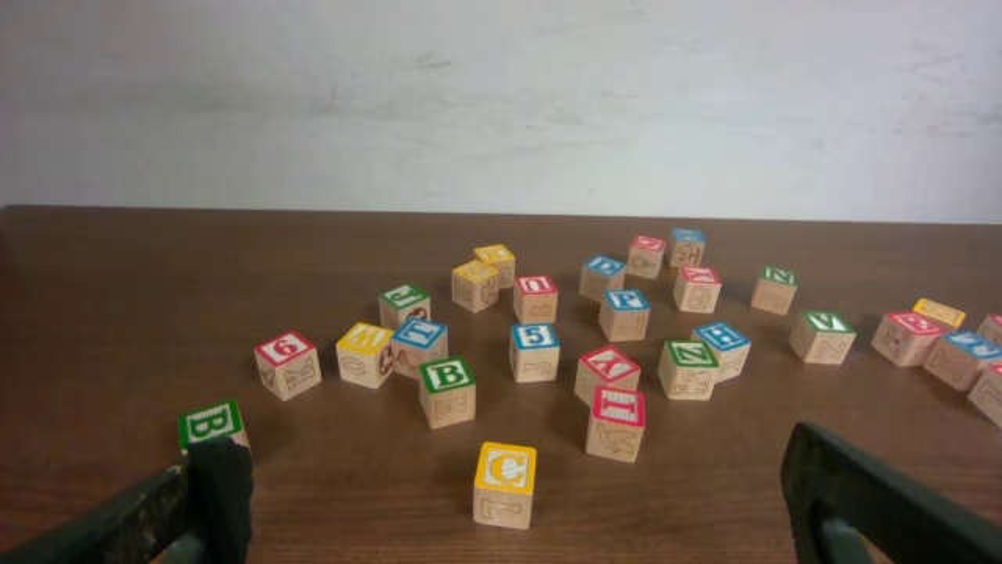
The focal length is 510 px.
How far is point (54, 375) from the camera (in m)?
0.353
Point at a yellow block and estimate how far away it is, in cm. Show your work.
Position in the image: (506, 467)
Opposite edges: (478, 464), (534, 471)
Size in pixels = sqrt((534 - 478)^2 + (471 - 464)^2) = 56 px
Physical size ≈ 2.9 cm
Distance from the camera = focal length * physical size / size in pixels = 510 * 2.9 / 56 = 26.4 cm
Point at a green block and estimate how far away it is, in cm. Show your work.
Position in the image: (446, 373)
Opposite edges: (423, 380), (468, 368)
Size in pixels = sqrt((468 - 423)^2 + (380 - 368)^2) = 47 px
Physical size ≈ 3.0 cm
Distance from the camera = focal length * physical size / size in pixels = 510 * 3.0 / 47 = 32.6 cm
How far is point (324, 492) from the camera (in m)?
0.281
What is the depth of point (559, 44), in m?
0.533
